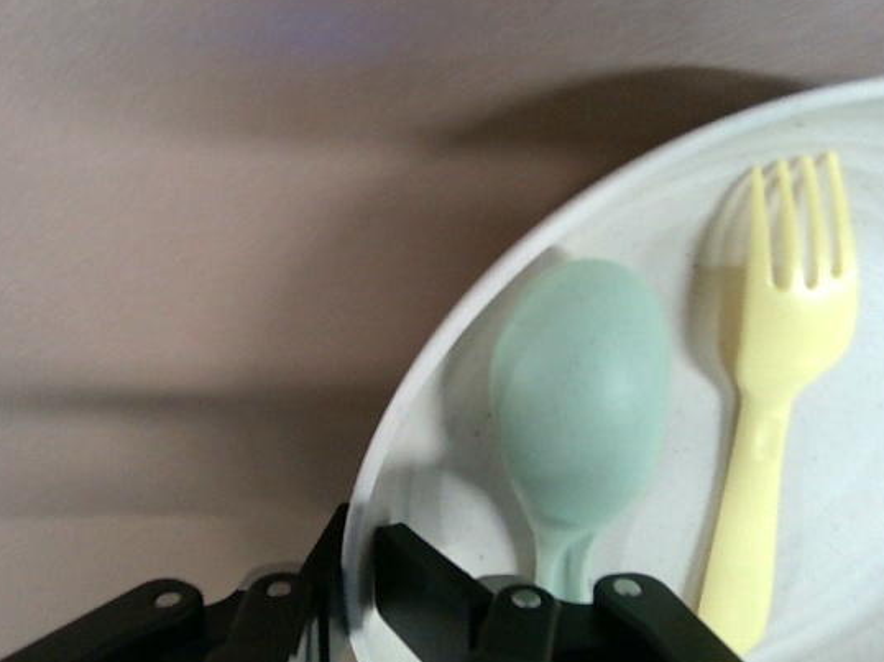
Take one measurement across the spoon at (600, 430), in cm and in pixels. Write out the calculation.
Physical size: about 3.7 cm
Edge pixels: (500, 430), (663, 430)
Apparent size = 663 - 500 = 163 px
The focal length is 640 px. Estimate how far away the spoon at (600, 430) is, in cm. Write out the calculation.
Distance = focal length * physical size / apparent size = 640 * 3.7 / 163 = 14.5 cm
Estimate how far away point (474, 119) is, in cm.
12.8
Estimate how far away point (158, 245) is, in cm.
13.4
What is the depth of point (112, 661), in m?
0.096
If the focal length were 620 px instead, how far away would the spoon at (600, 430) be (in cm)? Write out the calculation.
Distance = focal length * physical size / apparent size = 620 * 3.7 / 163 = 14.1 cm
